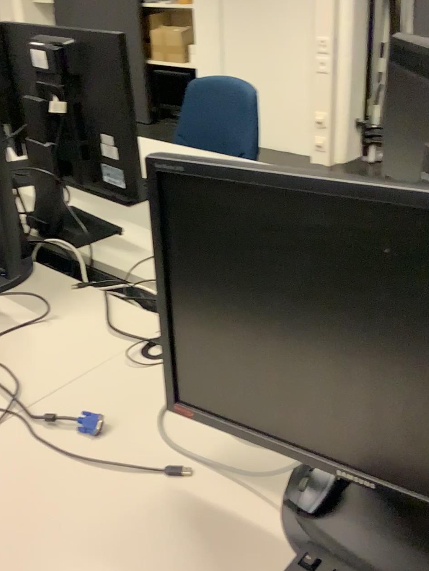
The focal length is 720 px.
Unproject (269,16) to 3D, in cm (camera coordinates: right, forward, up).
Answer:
(33, 439, 164)

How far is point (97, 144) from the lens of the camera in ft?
5.59

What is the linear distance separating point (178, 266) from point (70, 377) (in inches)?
18.6

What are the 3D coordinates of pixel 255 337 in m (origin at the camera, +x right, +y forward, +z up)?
(0.05, 0.86, -0.06)

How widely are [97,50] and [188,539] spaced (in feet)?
3.66

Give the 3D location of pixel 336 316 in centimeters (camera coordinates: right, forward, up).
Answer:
(13, 79, -3)

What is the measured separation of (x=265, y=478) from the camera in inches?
40.6

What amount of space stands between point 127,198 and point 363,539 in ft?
4.32

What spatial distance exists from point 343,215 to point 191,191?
0.19m

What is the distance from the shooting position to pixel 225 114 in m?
2.44

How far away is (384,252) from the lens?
0.73 meters

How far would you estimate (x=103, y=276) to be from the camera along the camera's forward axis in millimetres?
1645

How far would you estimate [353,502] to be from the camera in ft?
3.12

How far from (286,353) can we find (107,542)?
0.35m

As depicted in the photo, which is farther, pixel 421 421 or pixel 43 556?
pixel 43 556

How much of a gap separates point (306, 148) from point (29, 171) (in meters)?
2.92

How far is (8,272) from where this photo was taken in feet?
5.09

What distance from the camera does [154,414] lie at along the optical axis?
1166mm

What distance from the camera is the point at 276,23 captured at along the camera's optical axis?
14.4ft
